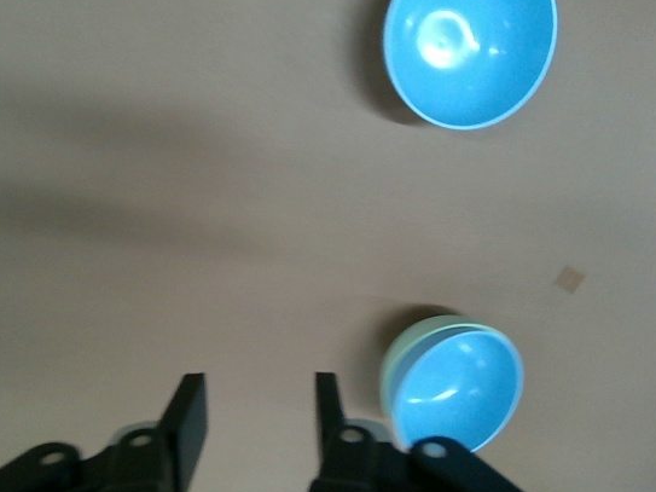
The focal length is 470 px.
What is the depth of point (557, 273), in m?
0.48
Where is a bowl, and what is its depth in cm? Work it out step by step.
Pixel: (470, 28)
Edge pixels: (383, 32), (556, 32)
Size in pixels = 556 - 383 = 173 px
Actual size ≈ 13.1 cm
Distance from the camera = focal length · actual size / size in pixels = 470 · 13.1 / 173 = 35.6 cm
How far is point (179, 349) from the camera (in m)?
0.45
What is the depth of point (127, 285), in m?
0.43
